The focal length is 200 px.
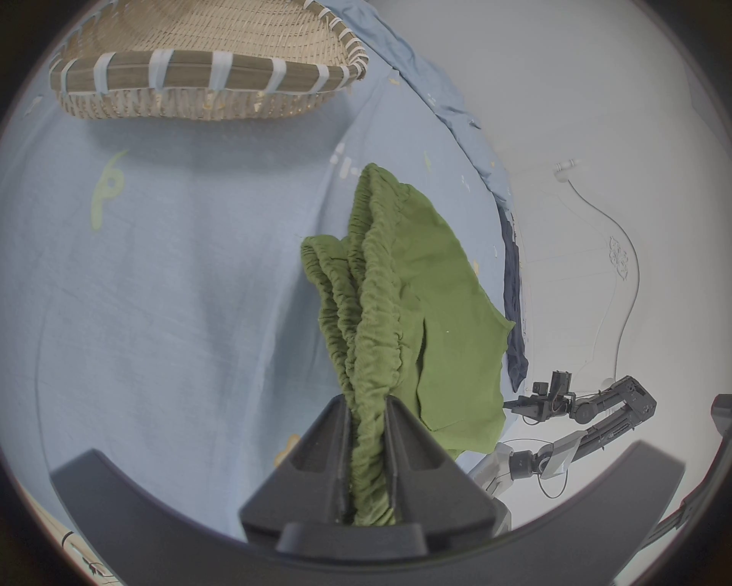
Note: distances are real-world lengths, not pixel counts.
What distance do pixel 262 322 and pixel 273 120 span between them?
0.537 ft

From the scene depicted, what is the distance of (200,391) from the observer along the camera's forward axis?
8.2 centimetres

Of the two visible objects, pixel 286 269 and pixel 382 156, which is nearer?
pixel 286 269

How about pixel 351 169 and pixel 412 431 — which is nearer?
pixel 412 431

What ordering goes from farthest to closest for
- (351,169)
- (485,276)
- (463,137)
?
1. (463,137)
2. (485,276)
3. (351,169)

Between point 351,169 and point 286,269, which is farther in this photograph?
point 351,169

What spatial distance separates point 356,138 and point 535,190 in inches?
55.13

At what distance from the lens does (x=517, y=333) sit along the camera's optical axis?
0.595 metres

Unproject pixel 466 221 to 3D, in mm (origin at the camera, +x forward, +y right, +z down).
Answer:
(386, 220, -156)

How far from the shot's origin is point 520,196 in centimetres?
100.3

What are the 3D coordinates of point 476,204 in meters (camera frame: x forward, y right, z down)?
(0.472, 0.305, -0.245)

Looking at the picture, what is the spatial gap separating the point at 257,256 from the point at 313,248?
0.038 m

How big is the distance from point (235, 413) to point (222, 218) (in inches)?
4.60

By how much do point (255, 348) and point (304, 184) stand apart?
4.88 inches

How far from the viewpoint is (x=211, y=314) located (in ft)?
0.303

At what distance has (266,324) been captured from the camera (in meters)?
0.112

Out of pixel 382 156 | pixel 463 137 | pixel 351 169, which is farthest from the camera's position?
pixel 463 137

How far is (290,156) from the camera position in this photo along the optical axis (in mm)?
133

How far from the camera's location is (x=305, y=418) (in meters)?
0.119

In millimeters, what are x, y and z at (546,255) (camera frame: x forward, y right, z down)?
(817, 967, -201)

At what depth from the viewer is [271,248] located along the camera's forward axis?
0.119m

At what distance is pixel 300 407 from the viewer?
4.67 inches
